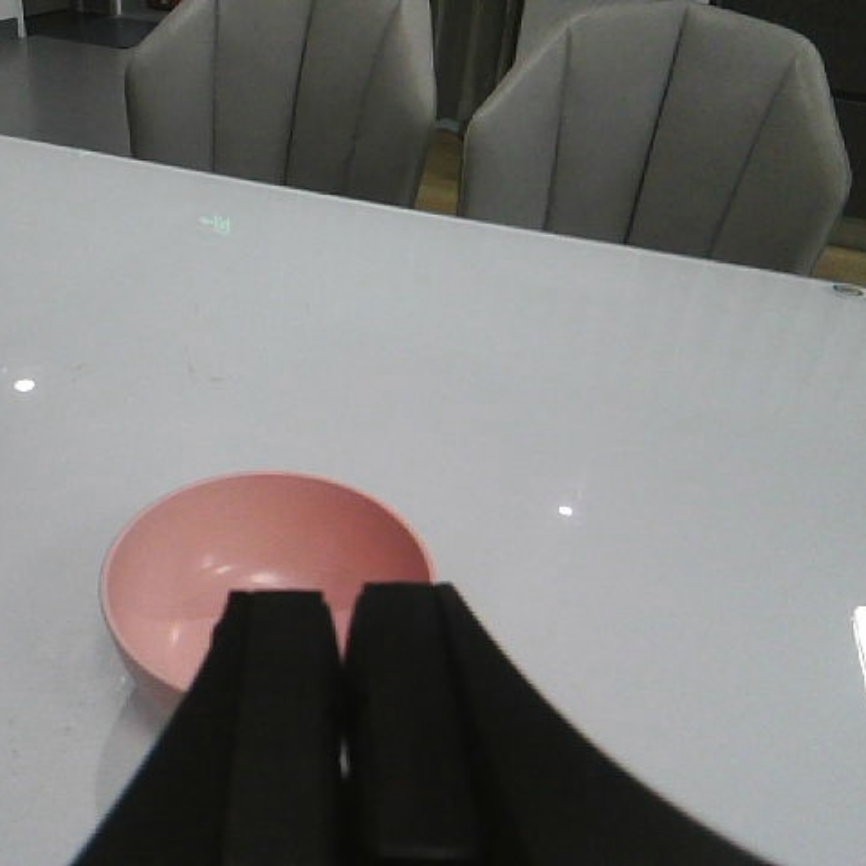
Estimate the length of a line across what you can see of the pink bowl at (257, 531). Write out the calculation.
Actual span ≈ 13.4 cm
Edge pixels: (105, 611), (403, 523)
Apparent span = √((403 − 105)² + (611 − 523)²) = 311 px
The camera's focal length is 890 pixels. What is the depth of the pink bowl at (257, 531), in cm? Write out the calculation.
Distance from the camera = focal length × actual span ÷ apparent span = 890 × 13.4 ÷ 311 = 38.3 cm
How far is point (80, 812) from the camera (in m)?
0.328
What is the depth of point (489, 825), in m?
0.075
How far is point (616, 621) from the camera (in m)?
0.434
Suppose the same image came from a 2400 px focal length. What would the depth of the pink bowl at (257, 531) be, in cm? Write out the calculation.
Distance from the camera = focal length × actual span ÷ apparent span = 2400 × 13.4 ÷ 311 = 103.4 cm
